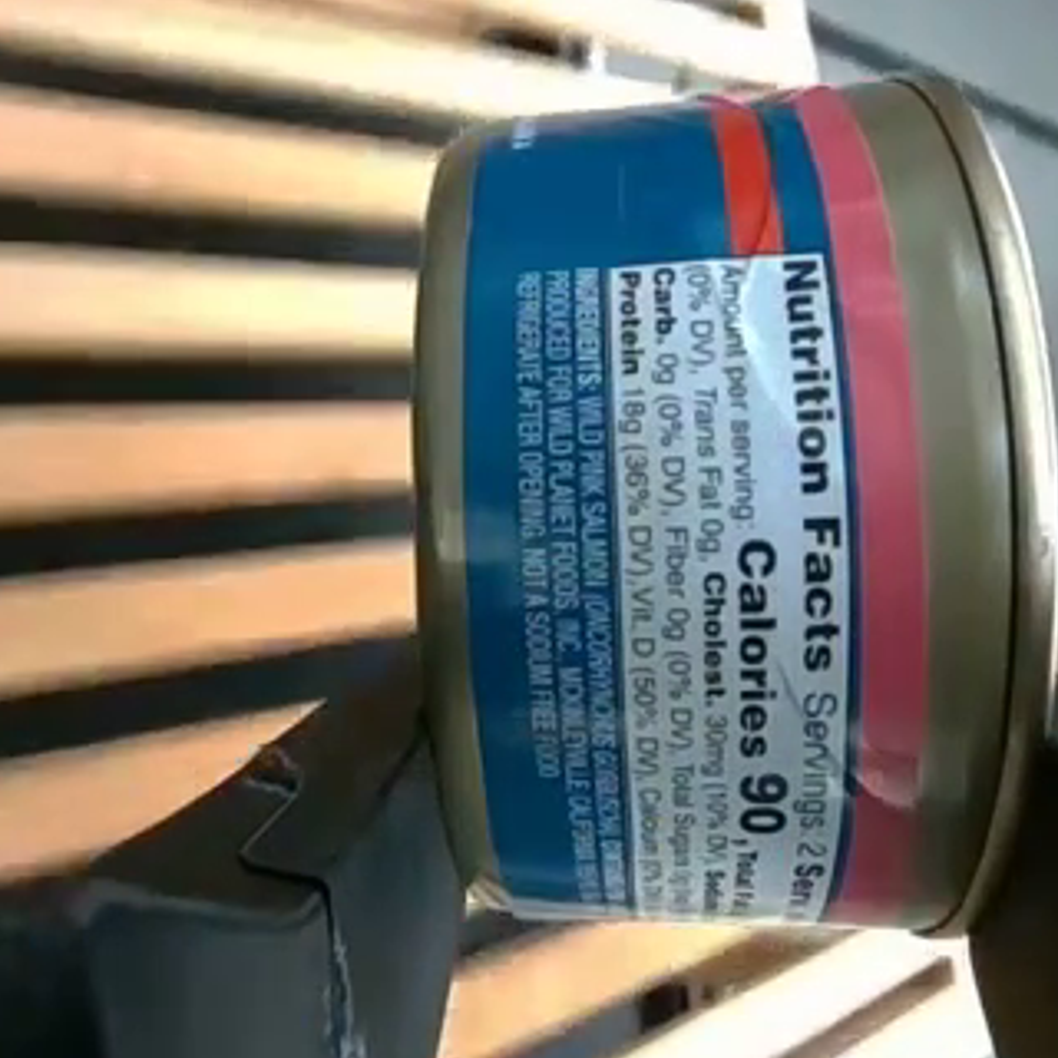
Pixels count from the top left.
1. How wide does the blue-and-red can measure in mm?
45
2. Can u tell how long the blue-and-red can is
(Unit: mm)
66
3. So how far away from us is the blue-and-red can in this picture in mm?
76
